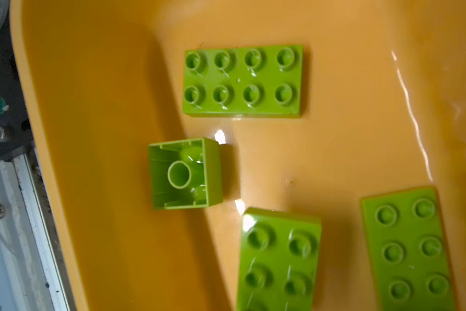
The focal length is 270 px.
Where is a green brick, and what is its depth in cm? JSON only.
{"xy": [247, 81], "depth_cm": 13.9}
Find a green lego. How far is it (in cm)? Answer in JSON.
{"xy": [279, 236], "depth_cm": 11.7}
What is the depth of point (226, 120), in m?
0.152
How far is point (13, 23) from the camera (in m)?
0.103
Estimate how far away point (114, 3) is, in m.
0.129
